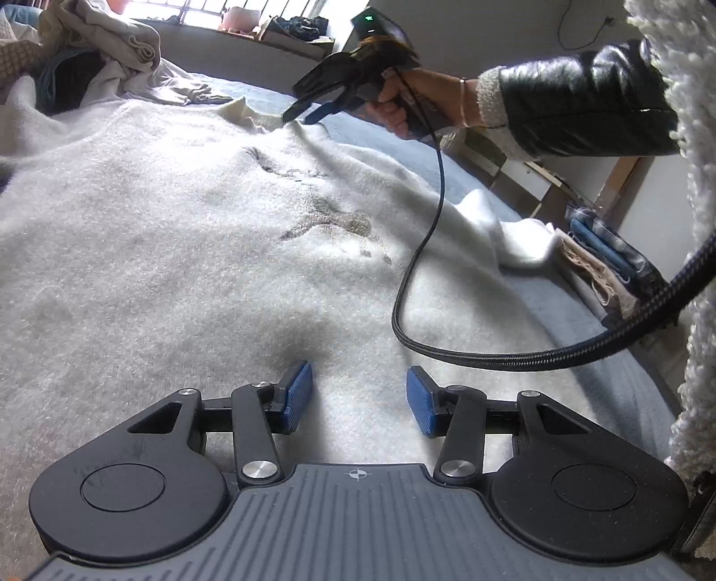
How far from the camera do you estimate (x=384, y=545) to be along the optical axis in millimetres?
44

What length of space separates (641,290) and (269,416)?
0.58 meters

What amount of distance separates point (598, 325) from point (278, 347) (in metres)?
0.49

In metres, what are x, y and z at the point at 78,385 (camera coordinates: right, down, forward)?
(-0.104, 0.034, 0.088)

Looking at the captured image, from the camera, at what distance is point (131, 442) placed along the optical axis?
0.06m

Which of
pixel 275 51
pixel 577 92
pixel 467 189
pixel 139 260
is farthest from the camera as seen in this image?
pixel 275 51

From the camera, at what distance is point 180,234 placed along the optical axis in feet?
0.56

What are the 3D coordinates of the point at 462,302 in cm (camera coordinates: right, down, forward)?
(8.3, 0.7, 26.4)

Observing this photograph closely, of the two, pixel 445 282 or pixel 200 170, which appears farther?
pixel 445 282

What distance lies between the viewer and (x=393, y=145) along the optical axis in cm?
72.4

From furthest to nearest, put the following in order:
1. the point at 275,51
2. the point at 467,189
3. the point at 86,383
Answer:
the point at 275,51, the point at 467,189, the point at 86,383

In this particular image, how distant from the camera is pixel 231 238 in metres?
0.19

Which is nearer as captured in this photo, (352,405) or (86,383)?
(86,383)

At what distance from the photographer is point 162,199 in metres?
0.19

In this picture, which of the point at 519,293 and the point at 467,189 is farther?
the point at 467,189

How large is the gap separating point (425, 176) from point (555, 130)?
0.40 meters

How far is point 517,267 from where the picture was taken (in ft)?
1.41

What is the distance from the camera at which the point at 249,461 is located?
0.216 feet

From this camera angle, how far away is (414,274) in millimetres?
260

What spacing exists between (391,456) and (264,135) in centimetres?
38.7

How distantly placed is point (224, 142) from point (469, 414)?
335mm

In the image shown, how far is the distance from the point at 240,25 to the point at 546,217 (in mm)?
1848

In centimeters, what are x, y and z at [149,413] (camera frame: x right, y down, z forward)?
(-6.0, 3.4, 7.8)
